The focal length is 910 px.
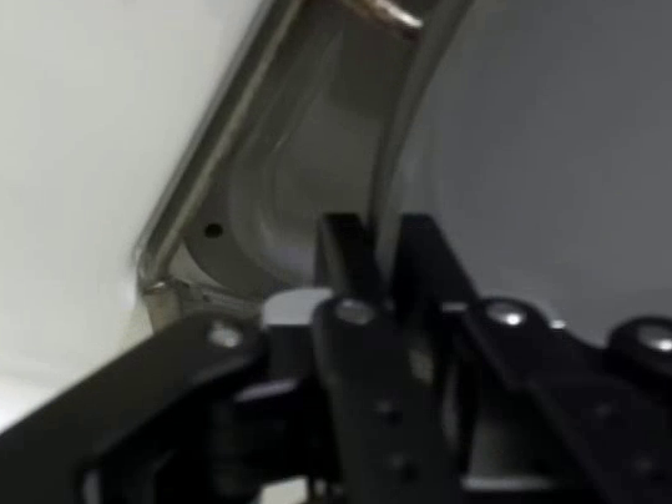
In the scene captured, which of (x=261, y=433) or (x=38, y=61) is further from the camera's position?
(x=38, y=61)

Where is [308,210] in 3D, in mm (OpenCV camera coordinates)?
(-8, -12, 254)

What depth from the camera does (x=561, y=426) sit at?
10.2 cm

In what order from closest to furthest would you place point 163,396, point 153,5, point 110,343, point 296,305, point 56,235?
1. point 163,396
2. point 296,305
3. point 153,5
4. point 56,235
5. point 110,343

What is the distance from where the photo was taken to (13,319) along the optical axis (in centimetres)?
24.6

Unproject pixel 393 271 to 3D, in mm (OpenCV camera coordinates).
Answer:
(10, 3, 168)

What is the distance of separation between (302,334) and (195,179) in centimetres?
10.8

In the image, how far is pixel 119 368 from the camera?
0.113 metres

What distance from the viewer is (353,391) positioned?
4.12 inches

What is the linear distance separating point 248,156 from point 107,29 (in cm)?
5.3

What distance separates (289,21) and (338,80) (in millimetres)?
24

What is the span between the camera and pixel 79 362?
26.2cm

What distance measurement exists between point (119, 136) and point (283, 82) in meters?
0.043

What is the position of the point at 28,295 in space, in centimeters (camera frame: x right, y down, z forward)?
(-8.4, 1.2, 24.2)

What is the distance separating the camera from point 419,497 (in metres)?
0.088

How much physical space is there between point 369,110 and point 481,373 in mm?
124

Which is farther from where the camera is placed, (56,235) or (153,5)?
(56,235)

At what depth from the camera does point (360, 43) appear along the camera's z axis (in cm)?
22.2

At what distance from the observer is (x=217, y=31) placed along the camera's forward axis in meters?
0.208

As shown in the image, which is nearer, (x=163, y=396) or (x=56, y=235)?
(x=163, y=396)

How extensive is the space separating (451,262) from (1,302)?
0.463ft

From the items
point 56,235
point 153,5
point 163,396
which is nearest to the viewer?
point 163,396

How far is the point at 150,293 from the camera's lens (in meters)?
0.247
